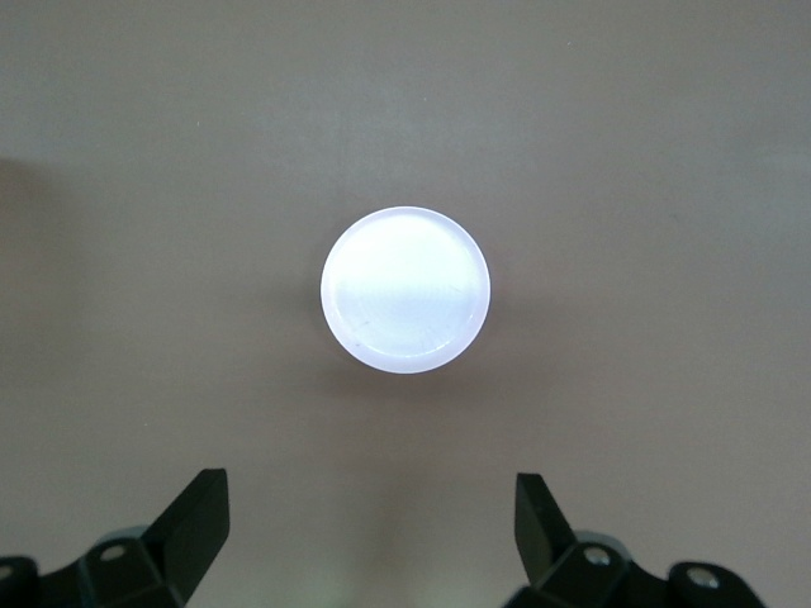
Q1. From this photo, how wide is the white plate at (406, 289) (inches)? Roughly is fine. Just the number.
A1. 7

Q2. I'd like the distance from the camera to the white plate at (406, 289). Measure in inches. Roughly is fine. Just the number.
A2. 21

